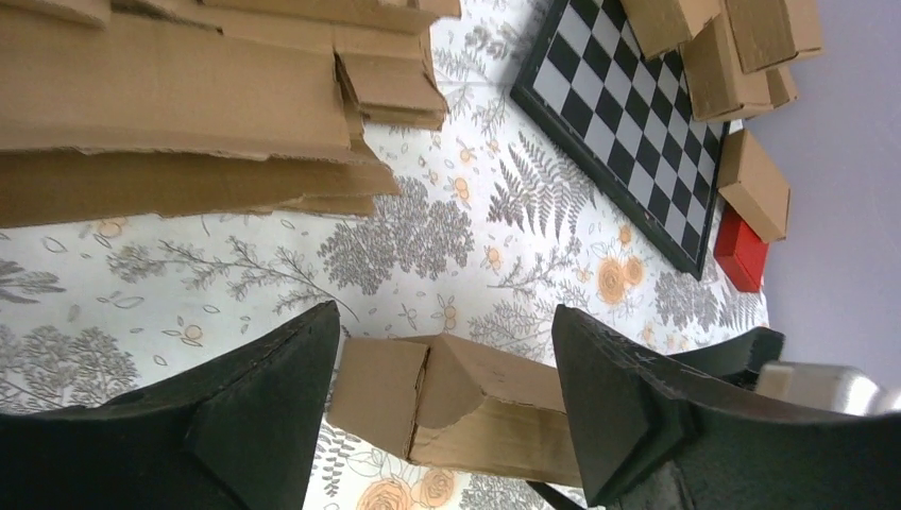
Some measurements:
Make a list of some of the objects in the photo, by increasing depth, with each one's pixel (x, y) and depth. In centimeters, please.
black and white checkerboard: [625, 119]; 45.0 cm
red box: [740, 252]; 57.1 cm

